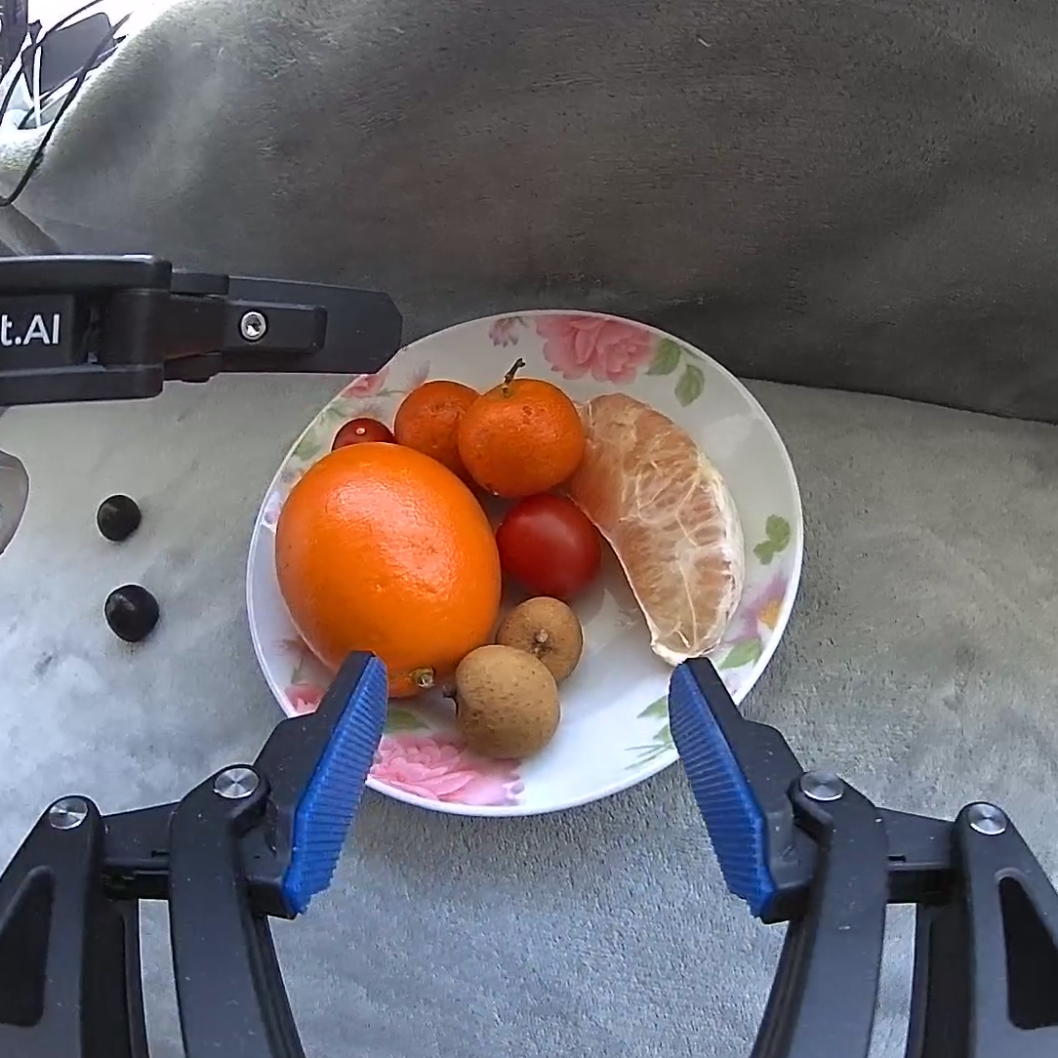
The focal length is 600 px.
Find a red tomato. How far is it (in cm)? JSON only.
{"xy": [549, 547], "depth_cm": 17.4}
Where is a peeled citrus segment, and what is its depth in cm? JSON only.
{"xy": [646, 485], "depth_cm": 16.6}
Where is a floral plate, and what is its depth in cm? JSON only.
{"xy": [608, 745], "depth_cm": 14.5}
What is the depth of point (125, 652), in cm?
22.0
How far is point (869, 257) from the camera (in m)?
0.16
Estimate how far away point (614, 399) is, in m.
0.18
